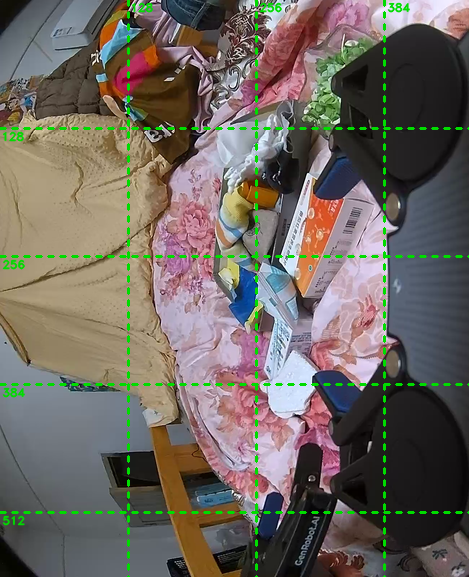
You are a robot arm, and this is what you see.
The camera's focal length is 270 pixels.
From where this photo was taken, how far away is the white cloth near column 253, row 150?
About 309 millimeters.
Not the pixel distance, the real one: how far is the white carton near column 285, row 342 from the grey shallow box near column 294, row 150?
About 242 millimeters.
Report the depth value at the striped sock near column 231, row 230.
About 411 millimeters.
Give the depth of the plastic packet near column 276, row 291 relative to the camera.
About 305 millimeters.
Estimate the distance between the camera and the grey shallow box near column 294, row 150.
About 298 millimeters.
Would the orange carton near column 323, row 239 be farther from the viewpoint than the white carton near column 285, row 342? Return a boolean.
False
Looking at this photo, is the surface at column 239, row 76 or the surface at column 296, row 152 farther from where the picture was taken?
The surface at column 239, row 76.
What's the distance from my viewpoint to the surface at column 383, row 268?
About 241 millimeters.
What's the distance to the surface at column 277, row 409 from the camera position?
About 329 millimeters.
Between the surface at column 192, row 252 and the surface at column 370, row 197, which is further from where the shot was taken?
The surface at column 192, row 252.
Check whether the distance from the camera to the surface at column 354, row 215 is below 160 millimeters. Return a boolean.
False
